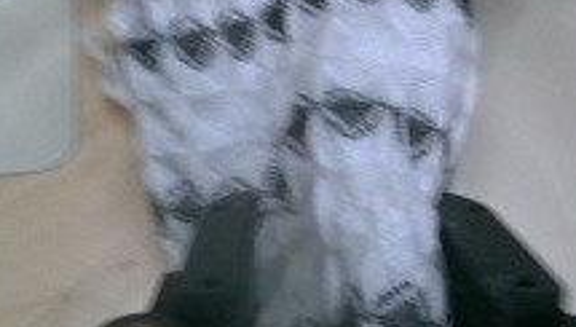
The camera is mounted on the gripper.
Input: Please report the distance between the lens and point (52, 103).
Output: Looks like 15.5 cm.
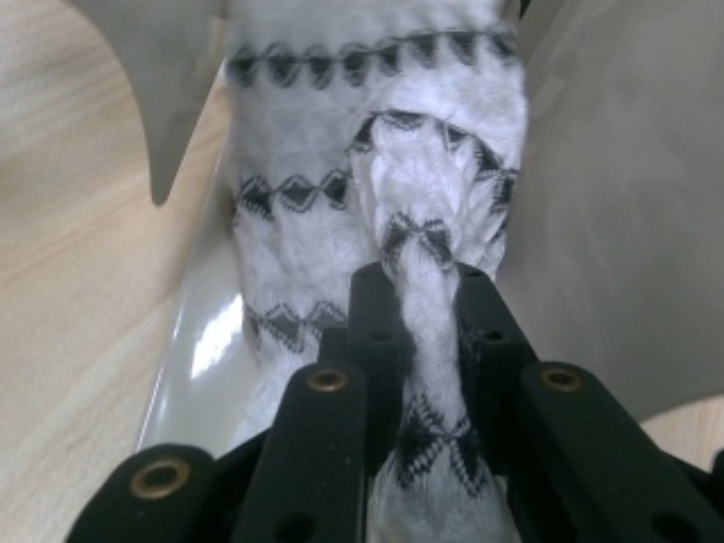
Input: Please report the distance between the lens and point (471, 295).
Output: Looks like 8.9 cm.
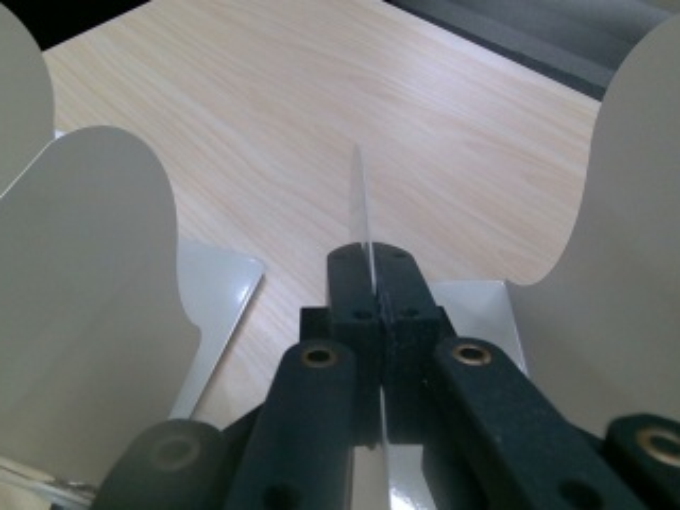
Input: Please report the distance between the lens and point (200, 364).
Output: Looks like 24.7 cm.
